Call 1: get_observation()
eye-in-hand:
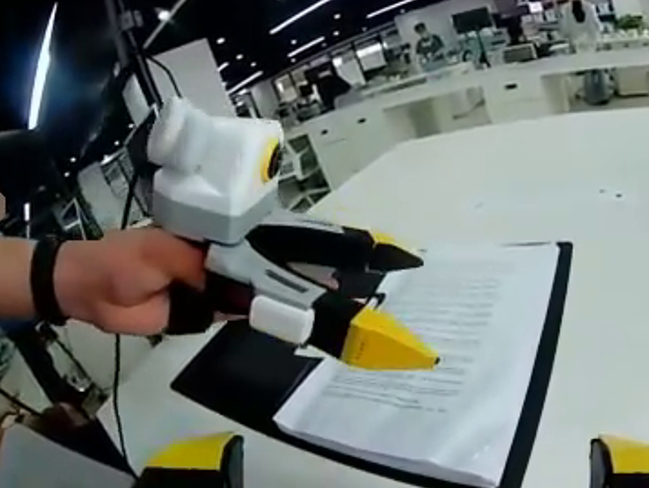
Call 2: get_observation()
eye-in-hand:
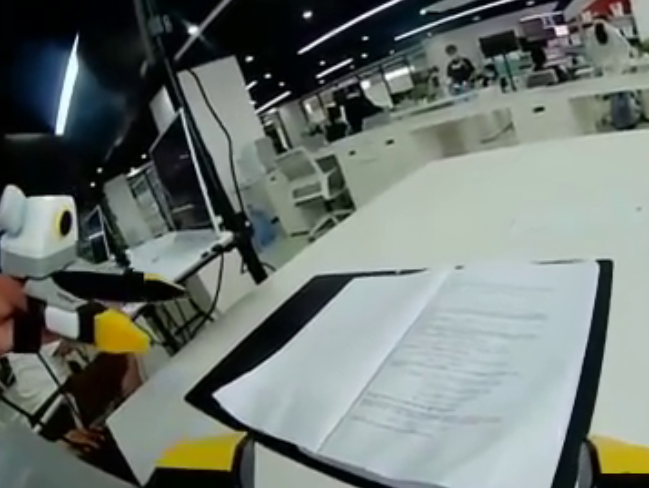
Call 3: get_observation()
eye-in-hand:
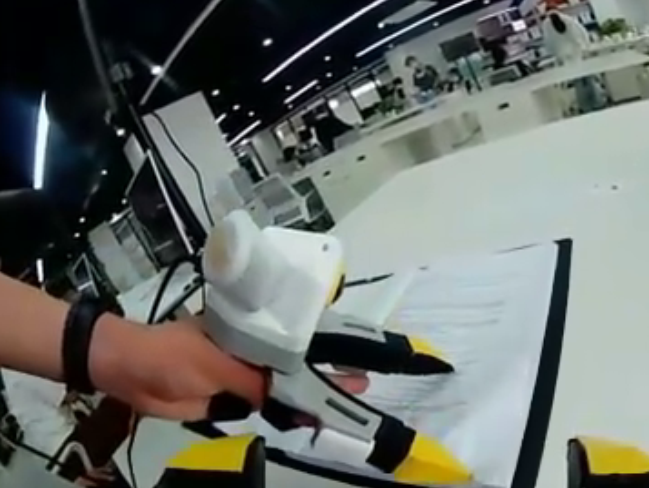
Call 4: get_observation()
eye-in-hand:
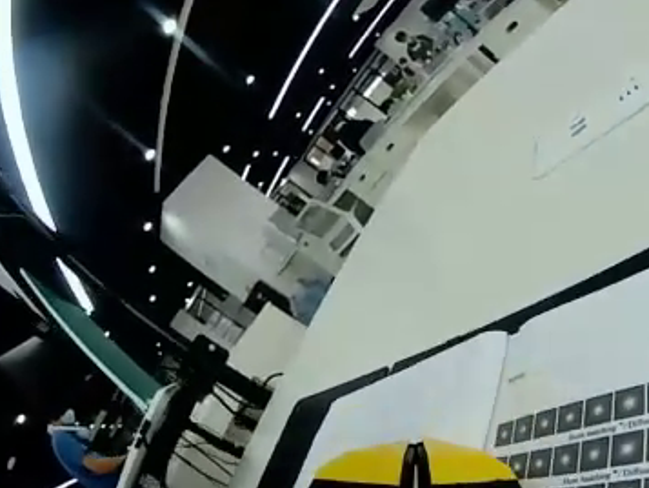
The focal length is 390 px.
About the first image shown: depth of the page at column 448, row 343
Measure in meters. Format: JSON {"answer_m": 0.33}
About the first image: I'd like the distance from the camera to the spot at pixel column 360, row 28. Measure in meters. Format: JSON {"answer_m": 5.43}
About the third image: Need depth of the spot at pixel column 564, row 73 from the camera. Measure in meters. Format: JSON {"answer_m": 2.07}
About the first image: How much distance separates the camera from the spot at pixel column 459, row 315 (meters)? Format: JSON {"answer_m": 0.36}
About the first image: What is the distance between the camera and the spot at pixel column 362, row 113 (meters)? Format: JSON {"answer_m": 2.86}
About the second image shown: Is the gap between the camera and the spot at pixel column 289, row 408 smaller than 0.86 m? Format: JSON {"answer": true}
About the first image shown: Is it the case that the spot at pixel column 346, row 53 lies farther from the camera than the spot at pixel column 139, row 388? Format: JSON {"answer": true}
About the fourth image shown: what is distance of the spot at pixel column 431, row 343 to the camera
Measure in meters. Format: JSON {"answer_m": 0.20}
